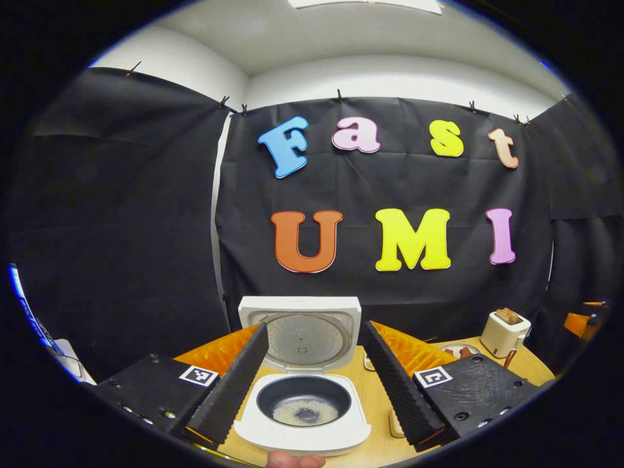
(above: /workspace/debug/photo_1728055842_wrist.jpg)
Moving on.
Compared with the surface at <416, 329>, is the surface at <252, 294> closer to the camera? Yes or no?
no
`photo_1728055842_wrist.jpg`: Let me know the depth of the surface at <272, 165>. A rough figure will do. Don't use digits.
ninety-three centimetres
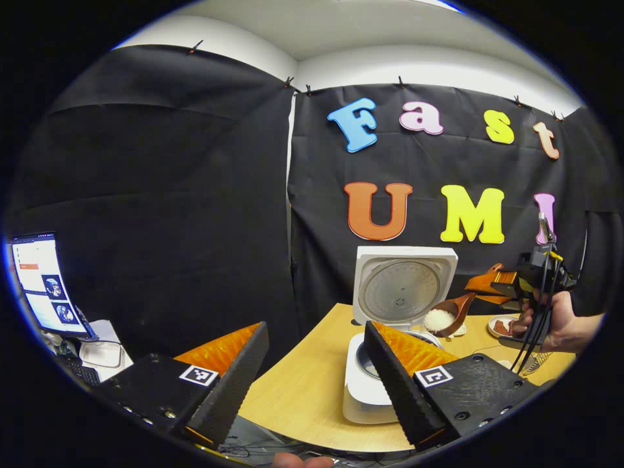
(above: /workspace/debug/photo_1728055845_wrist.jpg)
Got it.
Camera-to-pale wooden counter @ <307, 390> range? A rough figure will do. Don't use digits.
thirty-six centimetres
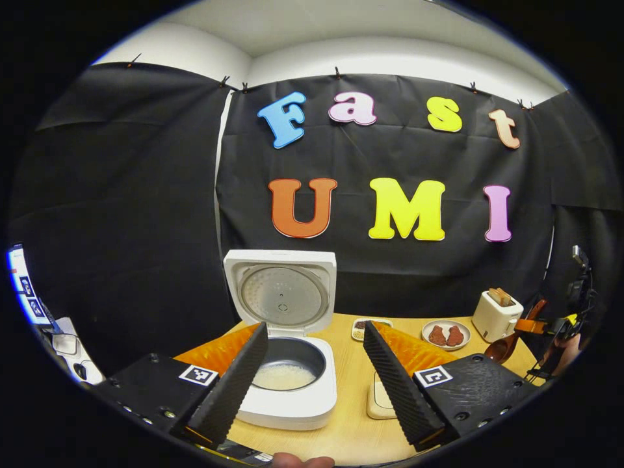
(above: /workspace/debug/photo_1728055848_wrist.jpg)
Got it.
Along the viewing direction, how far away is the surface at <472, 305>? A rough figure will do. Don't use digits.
sixty-eight centimetres
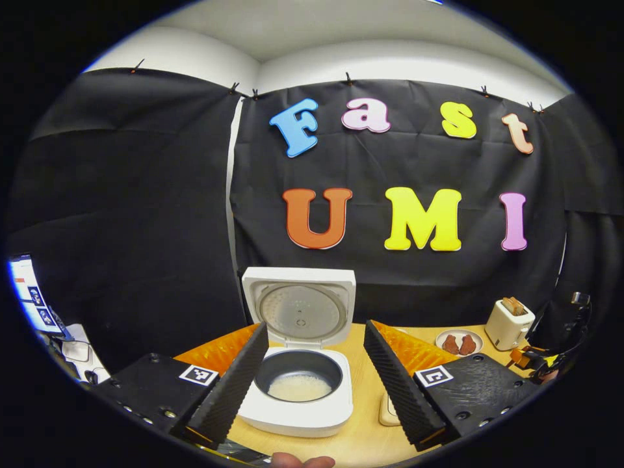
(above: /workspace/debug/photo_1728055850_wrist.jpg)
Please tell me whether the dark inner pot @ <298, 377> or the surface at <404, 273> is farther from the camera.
the surface at <404, 273>
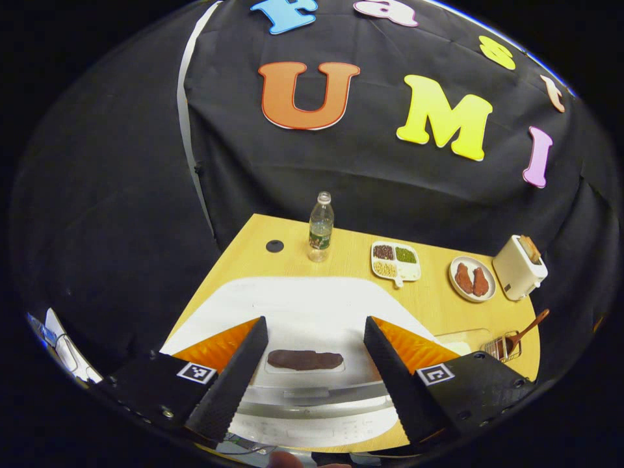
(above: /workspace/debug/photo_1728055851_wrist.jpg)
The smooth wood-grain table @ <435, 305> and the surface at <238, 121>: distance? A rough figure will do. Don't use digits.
eighty-five centimetres
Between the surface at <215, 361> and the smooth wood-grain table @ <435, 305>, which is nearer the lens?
the surface at <215, 361>
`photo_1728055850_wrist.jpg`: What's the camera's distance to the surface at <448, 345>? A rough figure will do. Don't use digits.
forty-eight centimetres
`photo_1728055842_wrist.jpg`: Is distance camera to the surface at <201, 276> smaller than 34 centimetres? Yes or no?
no
